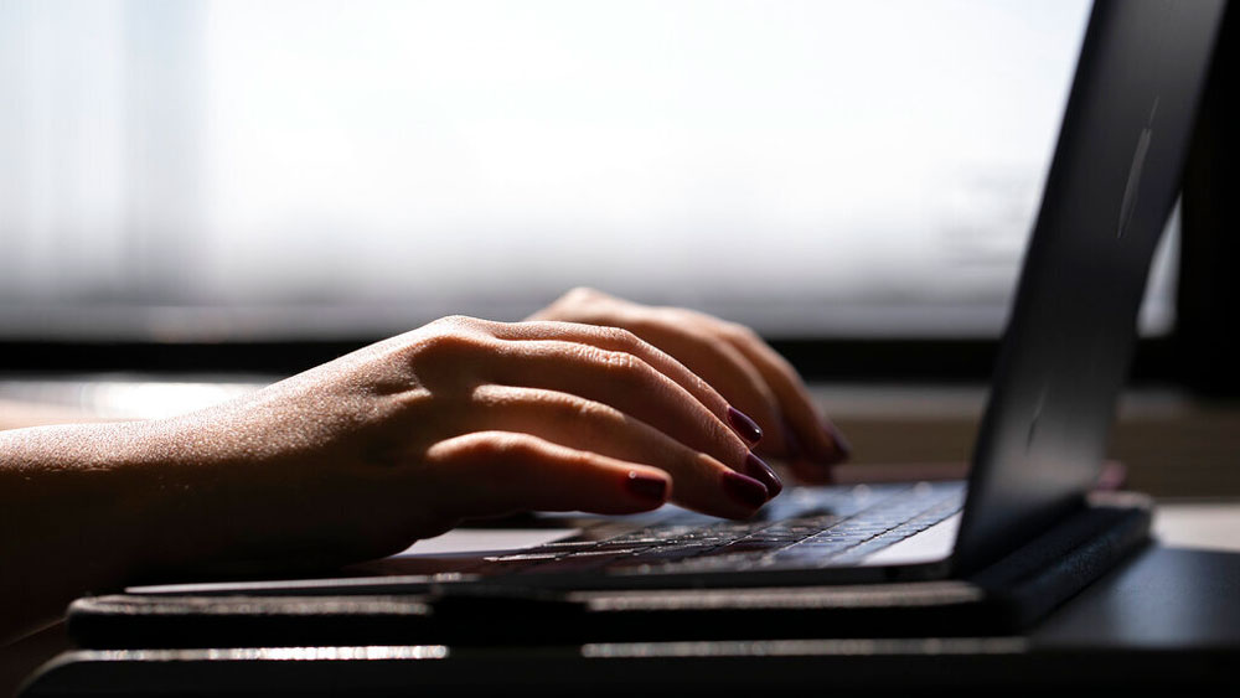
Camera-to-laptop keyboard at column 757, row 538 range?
520 millimeters
